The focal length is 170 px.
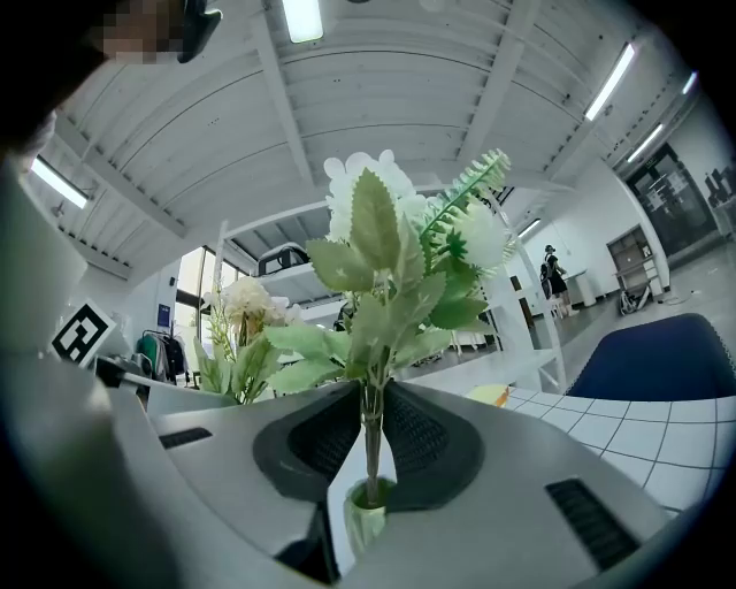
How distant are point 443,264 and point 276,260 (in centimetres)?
108.0

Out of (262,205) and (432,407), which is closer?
(432,407)

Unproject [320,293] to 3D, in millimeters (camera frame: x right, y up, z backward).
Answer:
(-403, 25, -1353)

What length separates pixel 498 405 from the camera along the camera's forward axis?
277 mm

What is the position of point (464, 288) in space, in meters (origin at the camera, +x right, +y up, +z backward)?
(0.060, 0.006, -0.104)

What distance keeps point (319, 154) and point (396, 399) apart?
221.7 centimetres

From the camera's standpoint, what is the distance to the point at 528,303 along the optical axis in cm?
352.5

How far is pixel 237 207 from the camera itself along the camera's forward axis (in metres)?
1.733

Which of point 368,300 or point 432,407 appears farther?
point 368,300

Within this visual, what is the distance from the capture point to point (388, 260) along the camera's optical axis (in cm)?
9.6

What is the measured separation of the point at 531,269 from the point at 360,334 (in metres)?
1.333

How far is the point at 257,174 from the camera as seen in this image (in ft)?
4.849

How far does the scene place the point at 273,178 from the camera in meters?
1.602

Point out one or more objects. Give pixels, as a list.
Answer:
- small pale-green vase (365,519)

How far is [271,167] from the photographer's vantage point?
4.820 ft

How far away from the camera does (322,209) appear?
1.055 metres

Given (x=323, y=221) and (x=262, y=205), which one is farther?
(x=262, y=205)

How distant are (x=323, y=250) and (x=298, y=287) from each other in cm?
108.4
